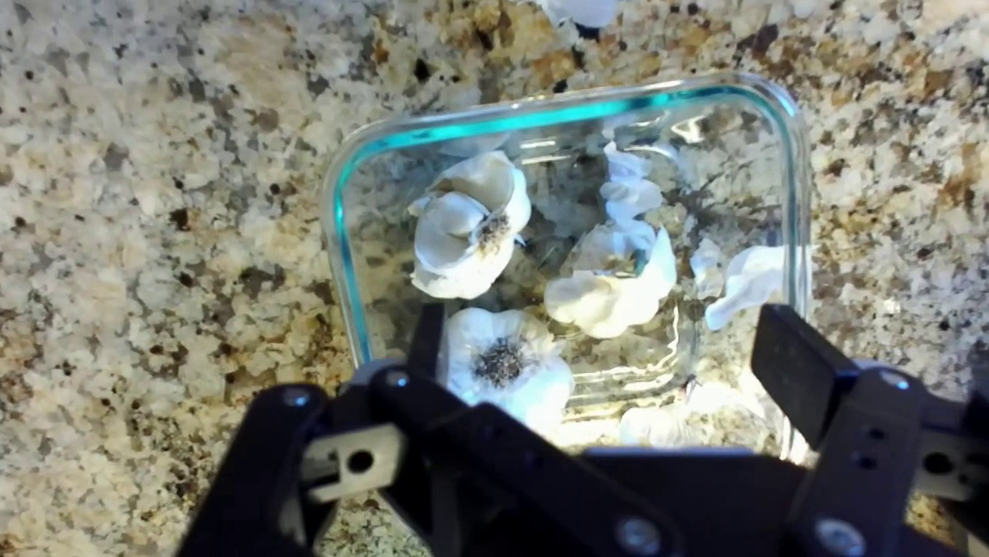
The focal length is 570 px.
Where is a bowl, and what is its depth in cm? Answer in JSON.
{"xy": [701, 134], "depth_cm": 24.3}
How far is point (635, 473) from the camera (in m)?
0.089
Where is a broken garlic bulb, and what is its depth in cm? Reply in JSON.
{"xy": [472, 210], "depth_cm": 21.7}
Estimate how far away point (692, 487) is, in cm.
8.8
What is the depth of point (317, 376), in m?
0.276
